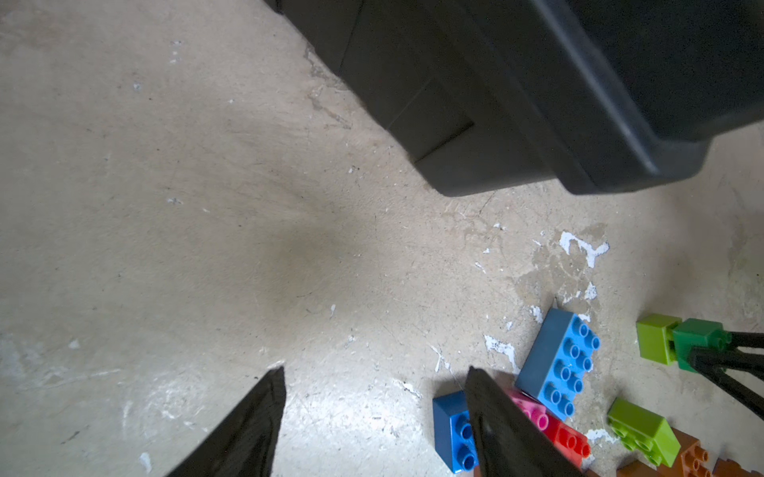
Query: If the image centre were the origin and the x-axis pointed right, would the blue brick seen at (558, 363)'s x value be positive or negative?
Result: positive
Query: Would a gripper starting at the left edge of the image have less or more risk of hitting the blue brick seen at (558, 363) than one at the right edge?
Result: less
